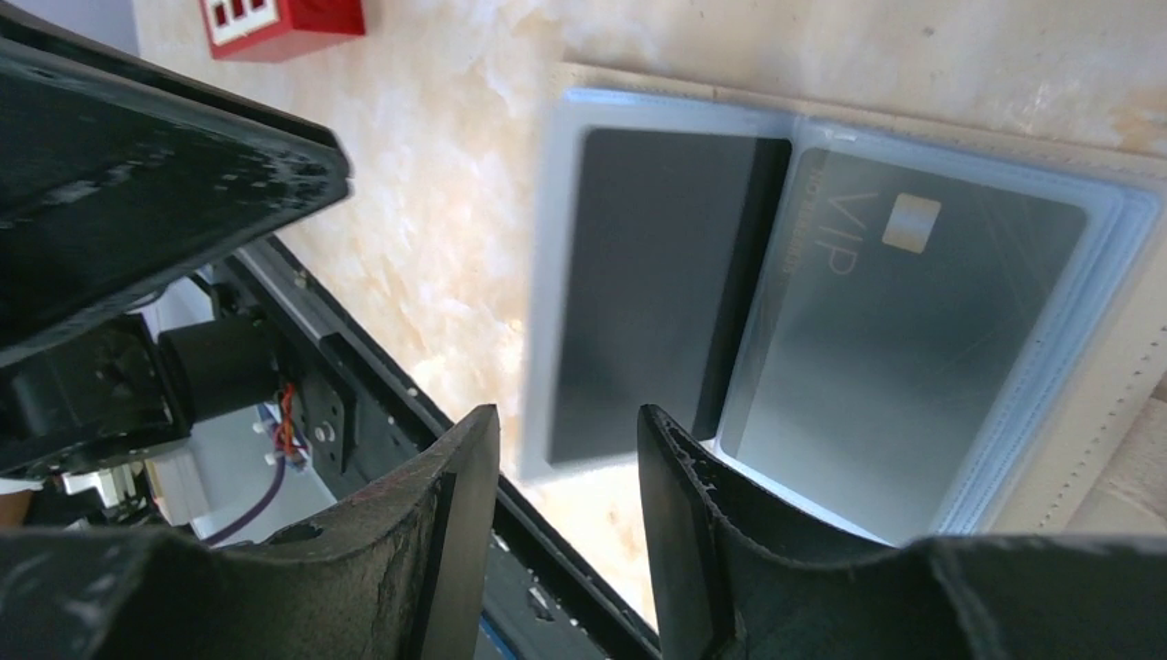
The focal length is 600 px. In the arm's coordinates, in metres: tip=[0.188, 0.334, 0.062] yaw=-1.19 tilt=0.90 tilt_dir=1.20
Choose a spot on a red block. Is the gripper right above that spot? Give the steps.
Red block: at (260, 30)
Spot straight below the gripper: (604, 400)
Error right in the picture ≈ -0.190 m
Error up in the picture ≈ 0.111 m
Picture right, in the arm's axes = (cos(yaw), sin(yaw)) = (cos(-1.19), sin(-1.19)) = (0.372, -0.928)
Picture up, in the arm's axes = (-sin(yaw), cos(yaw)) = (0.928, 0.372)
Move = error right × picture right + error up × picture up = -0.190 × (0.372, -0.928) + 0.111 × (0.928, 0.372) = (0.032, 0.218) m
Target = tip + move = (0.188, 0.334) + (0.032, 0.218) = (0.220, 0.552) m
Length of the move = √(0.032² + 0.218²) = 0.220 m
Lined up (within 0.02 m)? 0.220 ≥ 0.02, so no
